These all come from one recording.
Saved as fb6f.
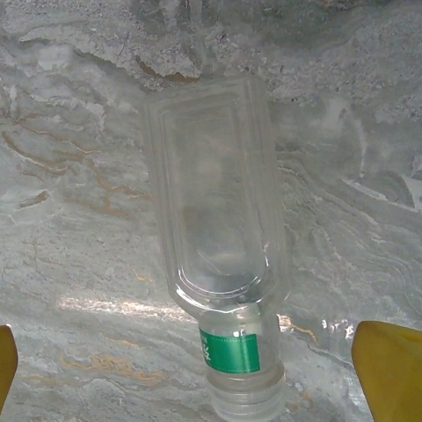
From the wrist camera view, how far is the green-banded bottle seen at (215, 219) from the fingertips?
115 mm

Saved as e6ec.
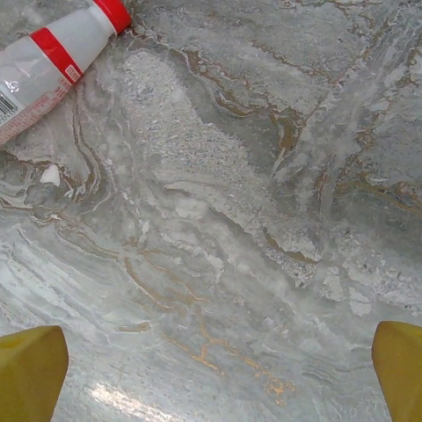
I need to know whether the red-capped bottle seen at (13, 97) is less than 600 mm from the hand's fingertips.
yes

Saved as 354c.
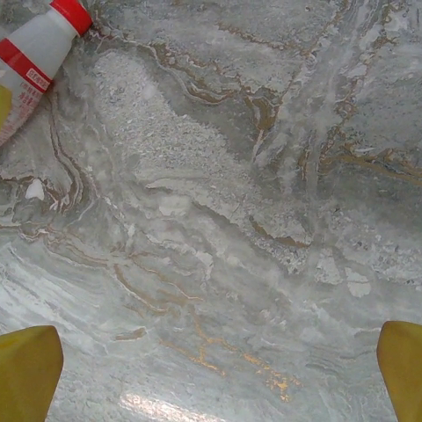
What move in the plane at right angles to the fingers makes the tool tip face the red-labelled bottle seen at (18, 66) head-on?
152 mm to the left; 61 mm up

